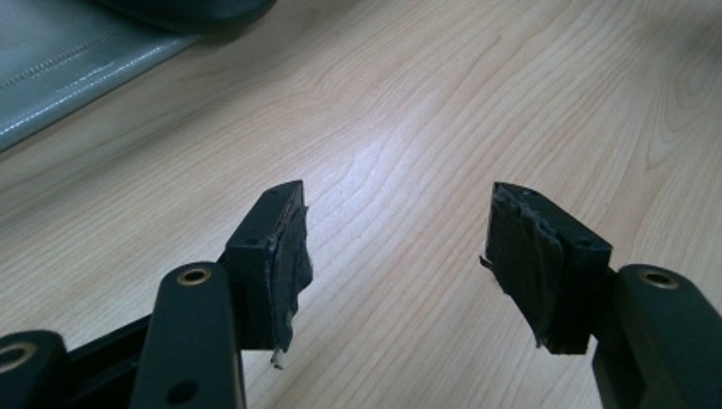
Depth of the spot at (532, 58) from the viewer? Its depth is about 255 mm.
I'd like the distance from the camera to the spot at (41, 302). Roughly 138 mm.
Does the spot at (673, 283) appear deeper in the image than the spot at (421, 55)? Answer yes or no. no
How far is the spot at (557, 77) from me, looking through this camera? Depth: 251 mm.
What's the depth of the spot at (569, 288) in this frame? It's 73 mm away.
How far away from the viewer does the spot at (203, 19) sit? Looks like 175 mm.
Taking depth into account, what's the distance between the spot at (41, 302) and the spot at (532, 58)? They're about 300 mm apart.
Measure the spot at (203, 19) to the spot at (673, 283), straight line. Close to 199 mm.
